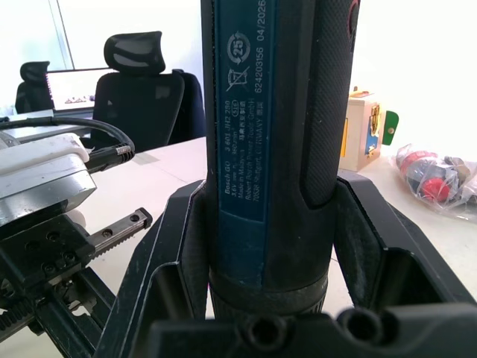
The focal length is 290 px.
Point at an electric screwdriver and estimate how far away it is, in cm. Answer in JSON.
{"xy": [277, 55], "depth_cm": 5.9}
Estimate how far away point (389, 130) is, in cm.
61.3
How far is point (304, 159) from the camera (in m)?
0.07
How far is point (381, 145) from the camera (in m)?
0.62
